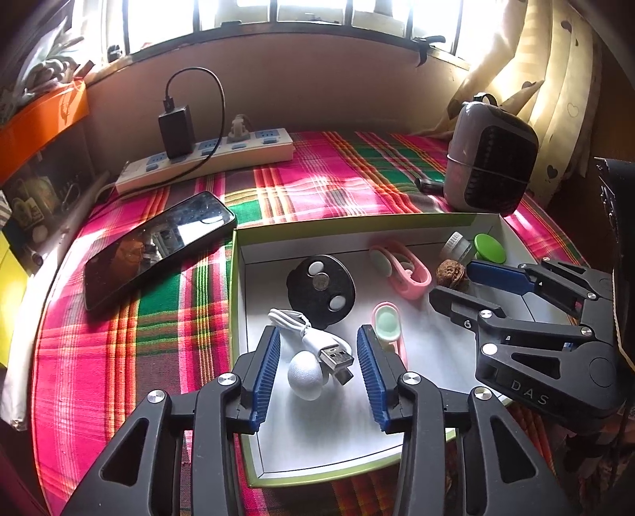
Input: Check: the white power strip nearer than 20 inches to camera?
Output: Yes.
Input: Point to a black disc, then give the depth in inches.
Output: (320,290), 6 inches
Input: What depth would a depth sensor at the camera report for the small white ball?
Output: The camera's distance to the small white ball comes out to 4 inches.
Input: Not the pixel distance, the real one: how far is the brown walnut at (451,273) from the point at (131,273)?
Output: As the crow flies, the brown walnut at (451,273) to the point at (131,273) is 10 inches.
